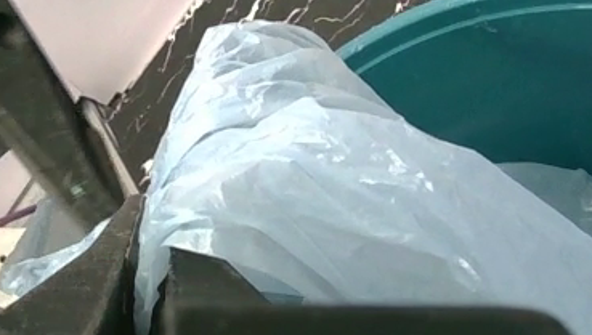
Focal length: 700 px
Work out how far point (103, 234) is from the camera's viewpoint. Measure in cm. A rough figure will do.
The camera is 11 centimetres from point (103, 234).
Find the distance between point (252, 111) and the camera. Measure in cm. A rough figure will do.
Estimated at 13 centimetres.
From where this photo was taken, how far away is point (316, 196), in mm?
Close to 105 millimetres.
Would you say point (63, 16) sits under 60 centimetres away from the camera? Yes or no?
No.
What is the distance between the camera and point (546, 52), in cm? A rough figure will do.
Maybe 24 centimetres.
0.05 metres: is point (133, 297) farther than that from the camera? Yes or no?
Yes.
